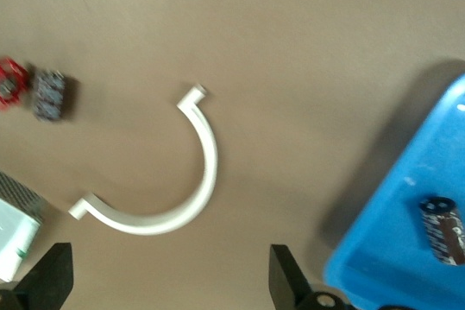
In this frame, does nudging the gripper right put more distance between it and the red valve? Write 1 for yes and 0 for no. 1
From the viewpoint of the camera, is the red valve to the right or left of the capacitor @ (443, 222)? left
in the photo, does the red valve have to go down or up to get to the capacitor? down
